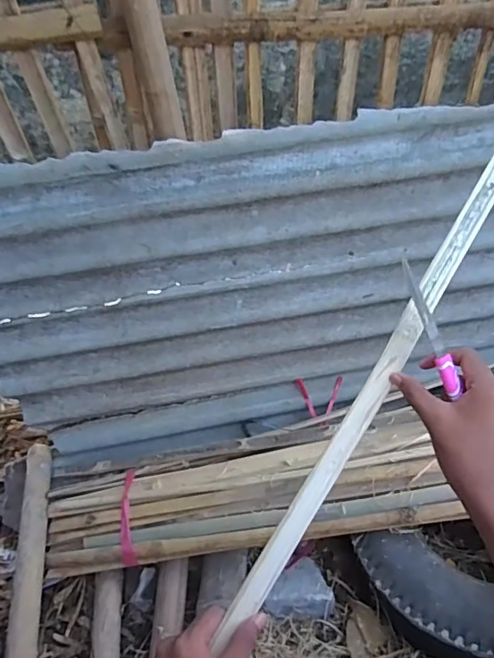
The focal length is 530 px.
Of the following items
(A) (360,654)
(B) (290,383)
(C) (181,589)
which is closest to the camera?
(A) (360,654)

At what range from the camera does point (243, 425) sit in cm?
109.3

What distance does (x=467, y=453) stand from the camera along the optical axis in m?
0.409

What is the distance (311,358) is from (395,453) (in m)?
0.257

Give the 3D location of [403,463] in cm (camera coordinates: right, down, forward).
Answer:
(26.1, 22.8, 85.0)

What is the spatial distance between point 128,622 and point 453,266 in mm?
828

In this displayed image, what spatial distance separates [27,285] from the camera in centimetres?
93.4

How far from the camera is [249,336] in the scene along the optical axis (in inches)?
39.79

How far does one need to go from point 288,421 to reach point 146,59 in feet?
2.259

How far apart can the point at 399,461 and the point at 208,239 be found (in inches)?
19.20

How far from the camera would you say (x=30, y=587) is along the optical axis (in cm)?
86.2

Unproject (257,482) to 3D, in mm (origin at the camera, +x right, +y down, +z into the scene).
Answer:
(21, 275, 913)

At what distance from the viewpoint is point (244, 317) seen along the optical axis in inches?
38.67

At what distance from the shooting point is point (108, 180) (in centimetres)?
84.3

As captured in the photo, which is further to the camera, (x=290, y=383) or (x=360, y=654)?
(x=290, y=383)

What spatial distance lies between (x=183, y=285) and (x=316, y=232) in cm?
24.5

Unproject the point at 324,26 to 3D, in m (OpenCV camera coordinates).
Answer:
(0.131, -0.486, 0.918)

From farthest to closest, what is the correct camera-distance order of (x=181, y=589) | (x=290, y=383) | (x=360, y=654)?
(x=290, y=383), (x=181, y=589), (x=360, y=654)

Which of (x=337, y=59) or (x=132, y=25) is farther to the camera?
(x=337, y=59)

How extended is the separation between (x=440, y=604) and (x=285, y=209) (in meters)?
0.660

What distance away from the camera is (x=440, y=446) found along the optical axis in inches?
16.69

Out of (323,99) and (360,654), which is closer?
(360,654)

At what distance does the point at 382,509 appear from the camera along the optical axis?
829 millimetres
